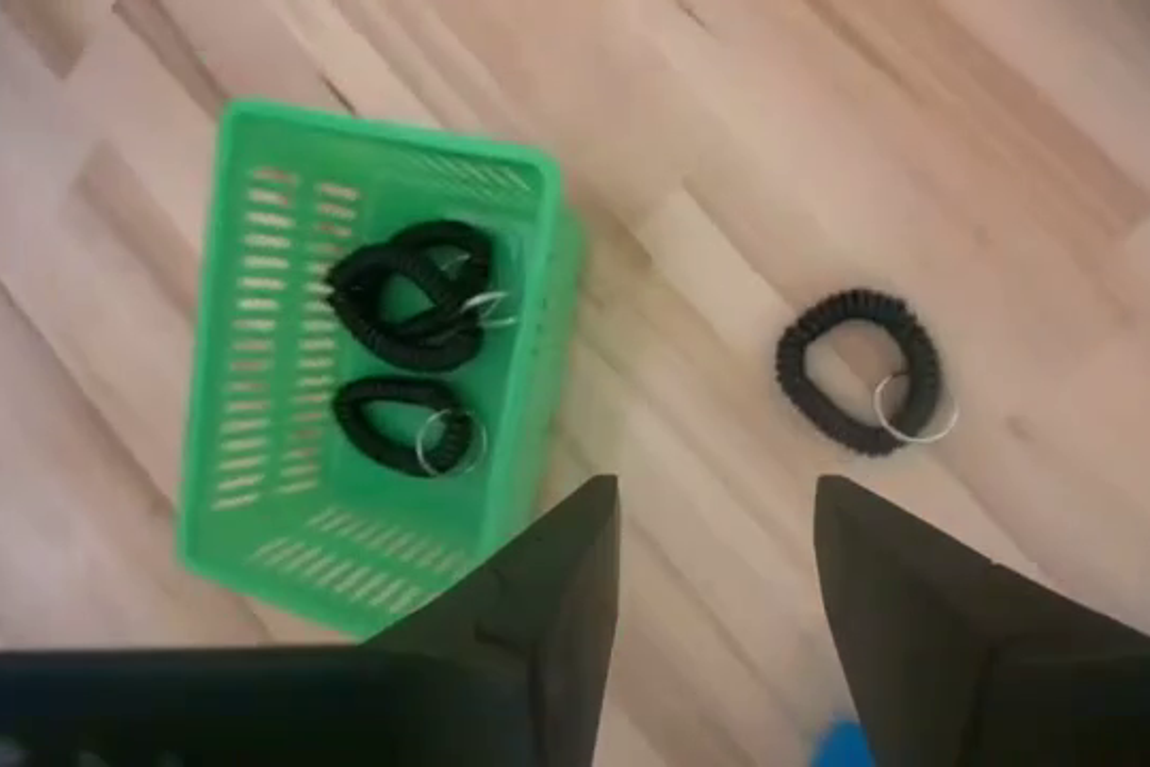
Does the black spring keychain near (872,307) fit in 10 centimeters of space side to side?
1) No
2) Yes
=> 2)
